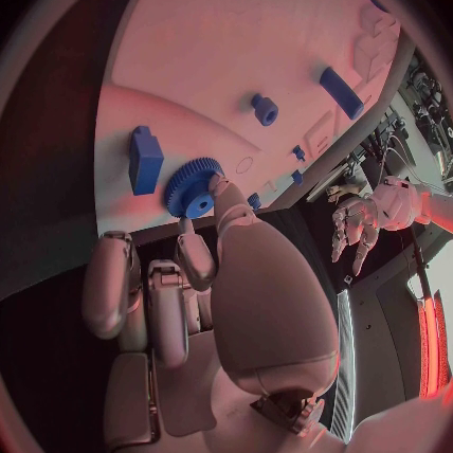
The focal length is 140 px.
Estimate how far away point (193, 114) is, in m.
0.072
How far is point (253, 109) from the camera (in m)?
0.077
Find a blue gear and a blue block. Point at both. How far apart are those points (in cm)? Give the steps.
Blue gear: pixel (186, 194), depth ≈ 11.7 cm
Blue block: pixel (146, 157), depth ≈ 5.3 cm
Offset in the image plane ≈ 0.5 cm
Depth offset = 11.7 - 5.3 = 6.4 cm
Straight-line distance = √(offset in the image plane² + depth offset²) = √(0.5² + 6.4²) = 6.4 cm
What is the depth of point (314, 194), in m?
1.425
